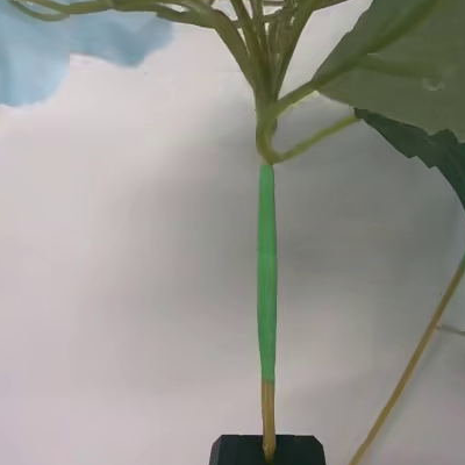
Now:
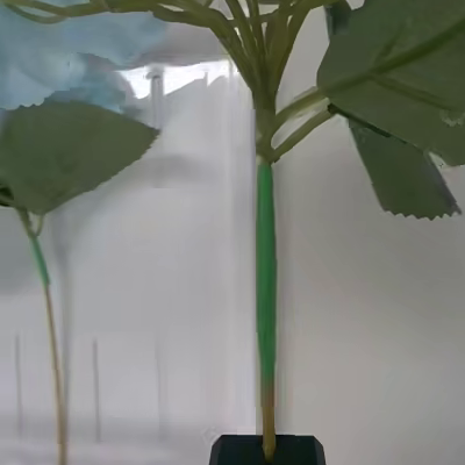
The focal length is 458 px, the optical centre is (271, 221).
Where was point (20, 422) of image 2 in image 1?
out of view
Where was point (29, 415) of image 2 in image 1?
out of view
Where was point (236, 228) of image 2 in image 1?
out of view
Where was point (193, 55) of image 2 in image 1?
out of view
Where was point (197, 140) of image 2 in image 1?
out of view
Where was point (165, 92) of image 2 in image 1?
out of view
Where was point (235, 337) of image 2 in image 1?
out of view
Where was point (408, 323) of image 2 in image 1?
out of view
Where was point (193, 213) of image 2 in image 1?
out of view
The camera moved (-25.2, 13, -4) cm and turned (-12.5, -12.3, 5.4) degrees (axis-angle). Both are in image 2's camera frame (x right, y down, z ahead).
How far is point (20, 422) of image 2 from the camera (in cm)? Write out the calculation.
Same point in image 1: out of view, so can't triangulate
Estimated depth ≈ 32.9 cm
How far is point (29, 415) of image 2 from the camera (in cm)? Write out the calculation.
Same point in image 1: out of view, so can't triangulate
Estimated depth ≈ 32.8 cm
